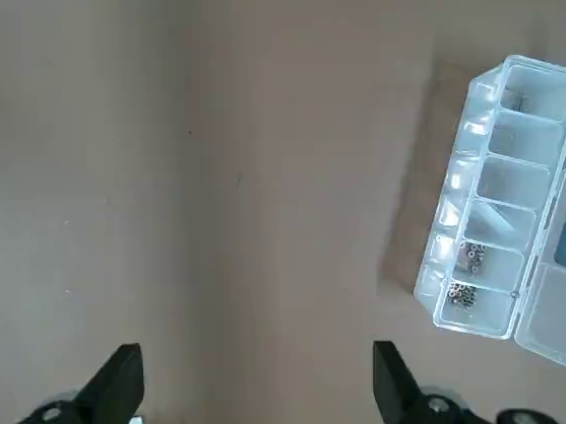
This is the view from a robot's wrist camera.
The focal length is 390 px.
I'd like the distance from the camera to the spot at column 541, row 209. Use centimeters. 50.7 cm
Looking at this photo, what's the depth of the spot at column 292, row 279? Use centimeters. 60.5 cm
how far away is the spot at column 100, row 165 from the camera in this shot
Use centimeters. 57.2 cm
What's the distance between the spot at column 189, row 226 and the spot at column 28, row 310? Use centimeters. 27.9 cm
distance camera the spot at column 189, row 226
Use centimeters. 58.9 cm
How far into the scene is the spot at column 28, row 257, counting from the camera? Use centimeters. 58.5 cm
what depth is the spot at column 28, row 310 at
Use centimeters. 59.6 cm
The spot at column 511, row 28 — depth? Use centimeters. 56.6 cm
